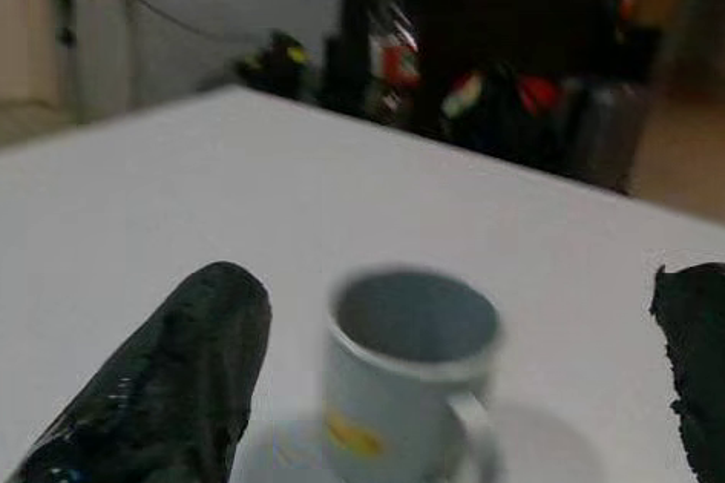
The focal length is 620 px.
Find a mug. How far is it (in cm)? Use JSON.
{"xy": [414, 336], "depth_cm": 30.1}
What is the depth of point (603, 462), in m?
0.308
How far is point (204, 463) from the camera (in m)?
0.070
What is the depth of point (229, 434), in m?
0.080
